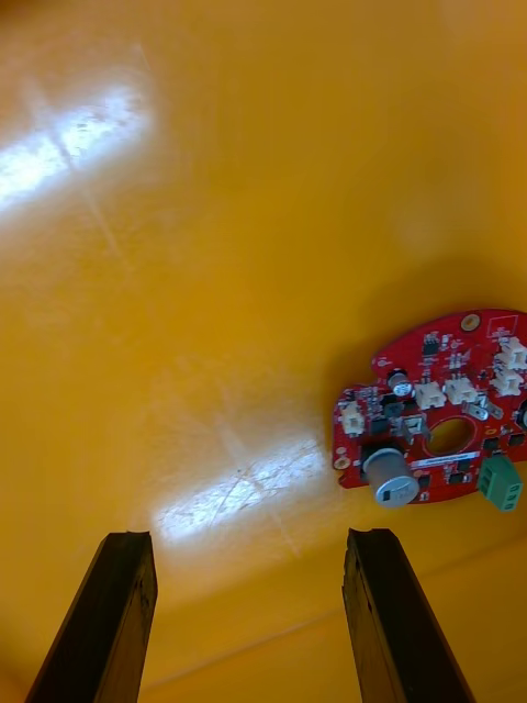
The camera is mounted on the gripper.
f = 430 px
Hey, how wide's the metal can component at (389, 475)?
roughly 1.5 centimetres
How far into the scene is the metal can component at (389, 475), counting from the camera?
roughly 15.1 centimetres
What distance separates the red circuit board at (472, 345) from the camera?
roughly 14.3 centimetres
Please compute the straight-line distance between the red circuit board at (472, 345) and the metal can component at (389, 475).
roughly 5.3 centimetres
